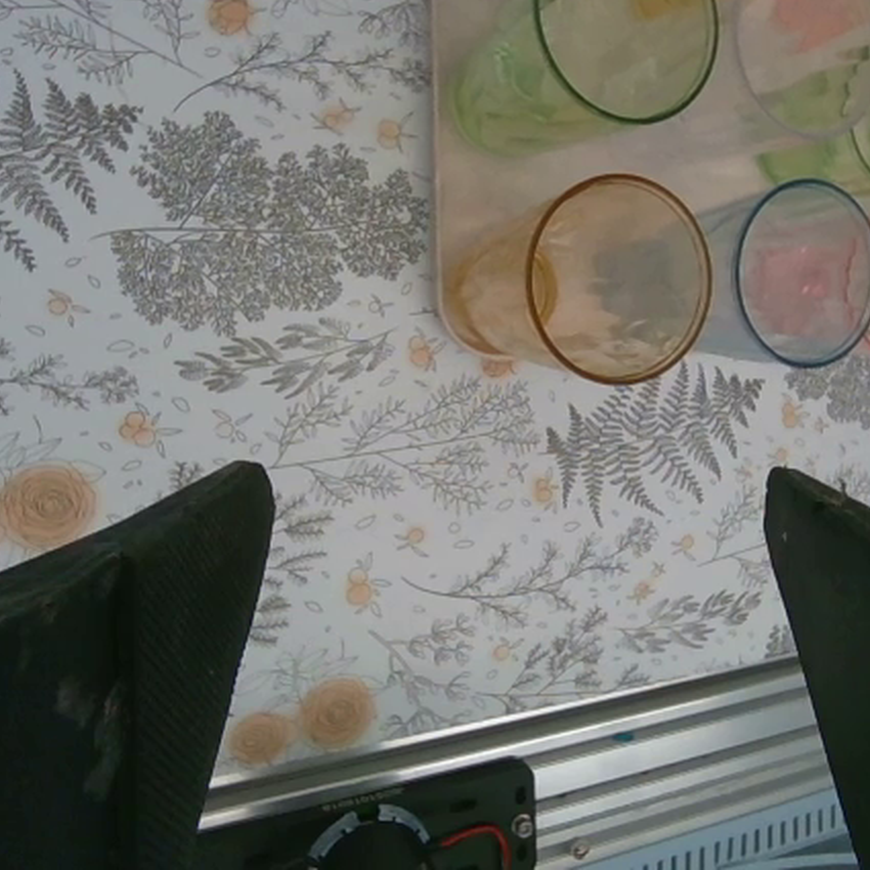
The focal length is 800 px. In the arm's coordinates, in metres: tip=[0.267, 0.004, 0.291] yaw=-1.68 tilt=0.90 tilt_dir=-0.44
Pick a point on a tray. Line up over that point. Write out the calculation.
Tray: pixel (482, 189)
Where the gripper would land: (314, 398)
Offset right in the image ≈ 0.090 m
Offset up in the image ≈ 0.113 m
Image right, in the arm's axes = (cos(yaw), sin(yaw)) = (cos(-1.68), sin(-1.68)) = (-0.109, -0.994)
Image up, in the arm's axes = (-sin(yaw), cos(yaw)) = (0.994, -0.109)
Move = offset right * image right + offset up * image up = 0.090 * (-0.109, -0.994) + 0.113 * (0.994, -0.109) = (0.103, -0.102) m
Goal = tip + move = (0.267, 0.004) + (0.103, -0.102) = (0.370, -0.098) m
Length of the move = sqrt(0.103^2 + (-0.102)^2) = 0.145 m
Lined up before the move (within 0.02 m)? 0.145 >= 0.02, so no
